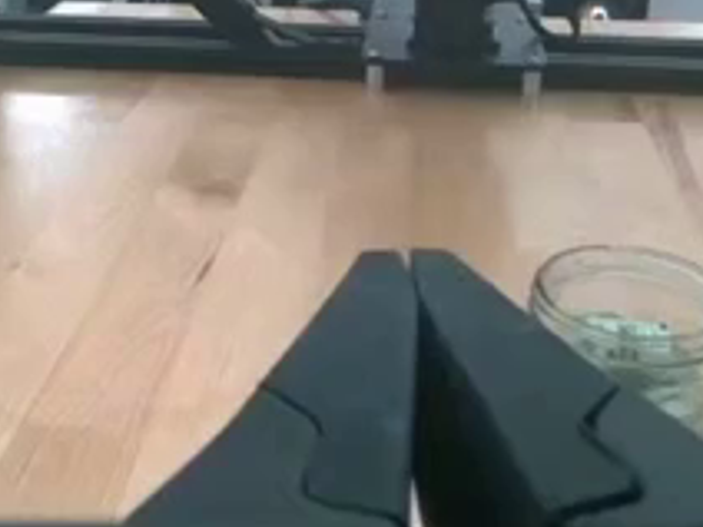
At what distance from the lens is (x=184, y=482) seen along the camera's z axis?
0.063m

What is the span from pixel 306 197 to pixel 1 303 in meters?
0.180

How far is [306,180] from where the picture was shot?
60.6 cm

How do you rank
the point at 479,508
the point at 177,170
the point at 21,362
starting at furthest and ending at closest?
1. the point at 177,170
2. the point at 21,362
3. the point at 479,508

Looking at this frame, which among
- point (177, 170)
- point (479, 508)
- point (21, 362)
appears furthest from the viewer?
point (177, 170)

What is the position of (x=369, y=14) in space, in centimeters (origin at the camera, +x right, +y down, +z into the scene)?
(1.4, -19.2, 81.9)

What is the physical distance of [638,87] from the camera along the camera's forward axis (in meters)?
0.762

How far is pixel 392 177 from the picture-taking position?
0.615m

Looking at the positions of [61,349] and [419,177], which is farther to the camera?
[419,177]

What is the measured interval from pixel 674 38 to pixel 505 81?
159mm

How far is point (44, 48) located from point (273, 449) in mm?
766

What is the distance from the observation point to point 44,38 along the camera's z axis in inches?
30.90

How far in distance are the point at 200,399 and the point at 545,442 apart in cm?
35.8

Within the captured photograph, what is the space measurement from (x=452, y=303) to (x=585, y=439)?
24mm

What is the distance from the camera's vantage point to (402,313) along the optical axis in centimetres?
8.8

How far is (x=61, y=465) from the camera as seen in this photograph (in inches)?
14.95

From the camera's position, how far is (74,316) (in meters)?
0.467

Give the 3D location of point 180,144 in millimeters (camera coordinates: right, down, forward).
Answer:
(-104, -73, 648)

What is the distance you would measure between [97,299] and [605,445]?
433 millimetres

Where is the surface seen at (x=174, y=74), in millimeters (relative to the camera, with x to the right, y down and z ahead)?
(-128, -137, 767)

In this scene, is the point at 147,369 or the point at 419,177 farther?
the point at 419,177

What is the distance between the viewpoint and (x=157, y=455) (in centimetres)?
38.7

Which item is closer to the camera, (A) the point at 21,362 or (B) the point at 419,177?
(A) the point at 21,362
